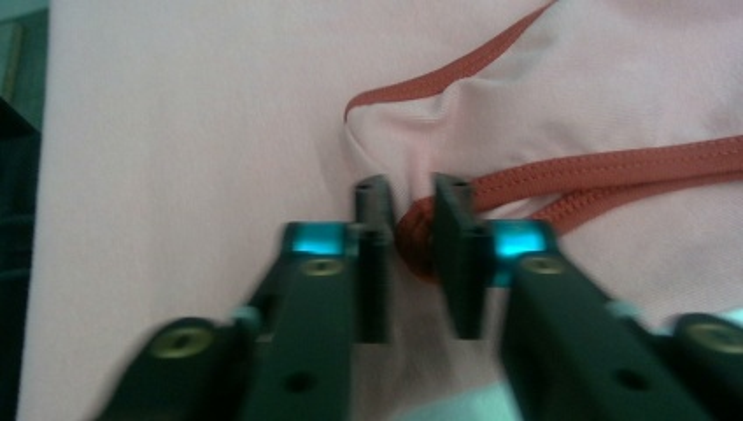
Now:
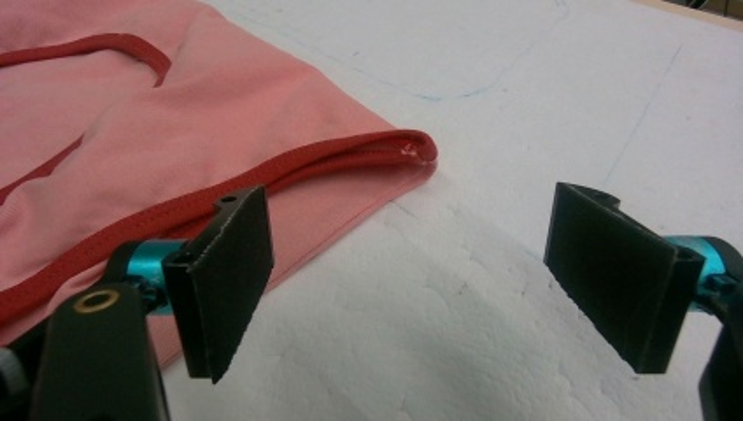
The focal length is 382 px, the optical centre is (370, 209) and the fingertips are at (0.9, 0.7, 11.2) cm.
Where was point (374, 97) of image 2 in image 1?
out of view
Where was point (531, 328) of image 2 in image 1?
out of view
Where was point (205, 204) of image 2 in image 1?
[661, 169]
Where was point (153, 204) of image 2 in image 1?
[596, 150]
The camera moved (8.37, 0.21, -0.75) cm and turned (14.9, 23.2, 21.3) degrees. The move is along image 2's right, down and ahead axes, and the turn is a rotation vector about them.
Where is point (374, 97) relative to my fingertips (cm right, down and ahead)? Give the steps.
In image 1: out of view, so can't triangulate
Depth ≈ 19.6 cm
Right of the camera = (x − centre x) × depth ÷ focal length = (374 − 370) × 19.6 ÷ 382 = 0.2 cm
Down from the camera = (y − centre y) × depth ÷ focal length = (97 − 209) × 19.6 ÷ 382 = -5.7 cm
Offset = (right, down, depth) − fingertips = (0.2, -5.7, 19.6) − (0.9, 0.7, 11.2) = (-0.7, -6.4, 8.4) cm
Would the fingertips close on that exact spot? no
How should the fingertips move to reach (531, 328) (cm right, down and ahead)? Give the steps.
In image 1: out of view, so can't triangulate
Depth ≈ 12.0 cm
Right of the camera = (x − centre x) × depth ÷ focal length = (531 − 370) × 12.0 ÷ 382 = 5.1 cm
Down from the camera = (y − centre y) × depth ÷ focal length = (328 − 209) × 12.0 ÷ 382 = 3.7 cm
Offset = (right, down, depth) − fingertips = (5.1, 3.7, 12.0) − (0.9, 0.7, 11.2) = (4.2, 3.0, 0.8) cm
Would the fingertips close on that exact spot? no
